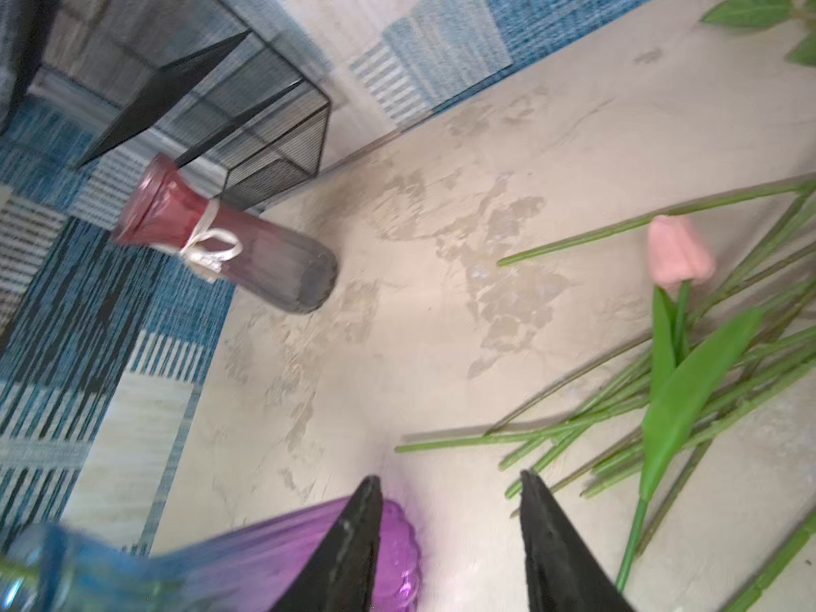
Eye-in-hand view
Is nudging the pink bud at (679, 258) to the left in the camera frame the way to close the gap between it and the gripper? yes
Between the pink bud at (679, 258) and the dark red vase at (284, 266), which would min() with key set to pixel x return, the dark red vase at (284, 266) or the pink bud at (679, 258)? the dark red vase
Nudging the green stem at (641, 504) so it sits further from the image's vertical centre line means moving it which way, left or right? right
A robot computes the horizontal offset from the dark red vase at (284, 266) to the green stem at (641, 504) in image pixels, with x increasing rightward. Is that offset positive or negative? positive
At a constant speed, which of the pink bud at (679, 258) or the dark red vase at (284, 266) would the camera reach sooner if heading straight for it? the pink bud
